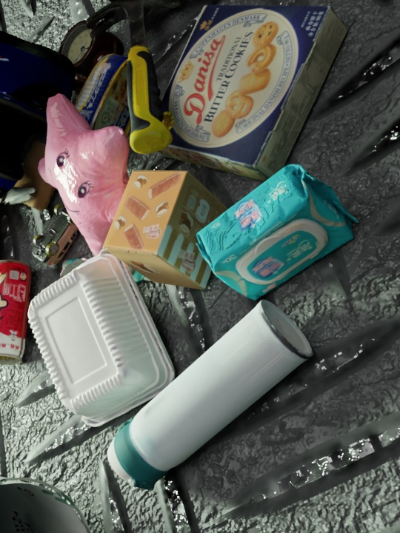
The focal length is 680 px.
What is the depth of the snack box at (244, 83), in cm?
75.6
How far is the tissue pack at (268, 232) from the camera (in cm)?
63.3
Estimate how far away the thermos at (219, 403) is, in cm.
65.1
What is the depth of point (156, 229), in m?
0.682
